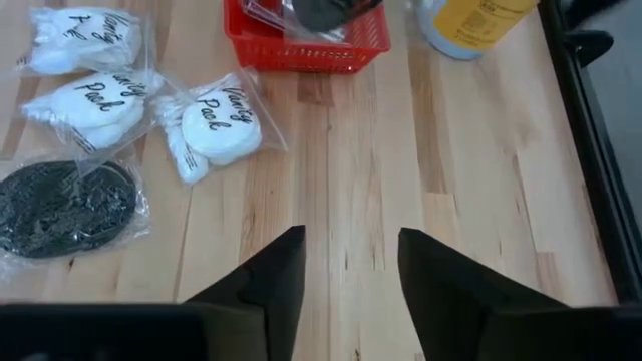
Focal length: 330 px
How far left or right should I steer the arm to line up with the black disc at (65, 211)? -> 7.9 inches to the left.
how far till the fingertips are even with the black disc at (65, 211) -> 4.7 inches.
